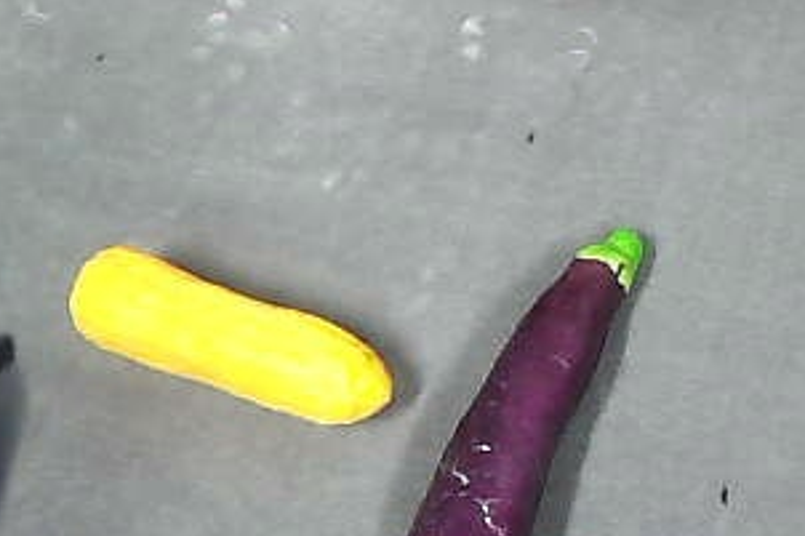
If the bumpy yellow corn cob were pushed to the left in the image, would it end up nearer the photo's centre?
No.
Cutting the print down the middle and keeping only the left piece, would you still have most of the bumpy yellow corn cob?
Yes.
